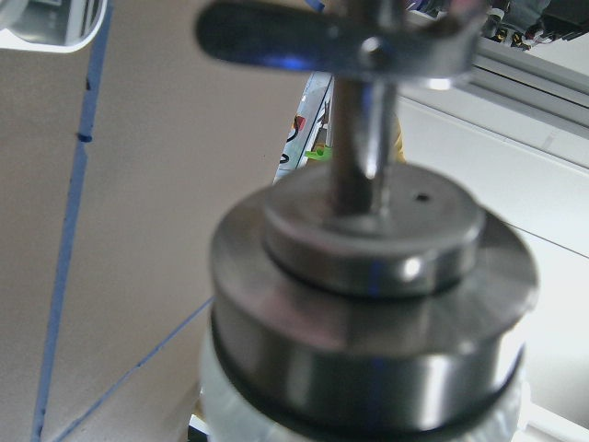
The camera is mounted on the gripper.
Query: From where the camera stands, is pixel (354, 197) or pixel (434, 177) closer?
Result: Pixel (354, 197)
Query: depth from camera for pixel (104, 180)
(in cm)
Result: 26.3 centimeters
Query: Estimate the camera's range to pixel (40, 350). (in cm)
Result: 27.5 centimeters
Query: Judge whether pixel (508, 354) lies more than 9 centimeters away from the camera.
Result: Yes
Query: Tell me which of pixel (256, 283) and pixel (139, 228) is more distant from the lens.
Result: Pixel (139, 228)
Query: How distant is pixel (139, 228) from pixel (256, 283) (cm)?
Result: 21.4 centimeters
